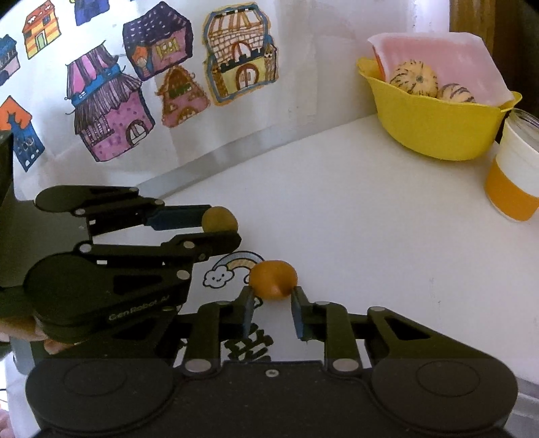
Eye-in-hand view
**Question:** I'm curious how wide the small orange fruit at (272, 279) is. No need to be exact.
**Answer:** about 3 cm

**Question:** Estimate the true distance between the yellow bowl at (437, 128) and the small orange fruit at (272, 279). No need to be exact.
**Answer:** about 23 cm

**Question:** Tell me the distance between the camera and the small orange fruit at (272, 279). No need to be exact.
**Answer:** about 14 cm

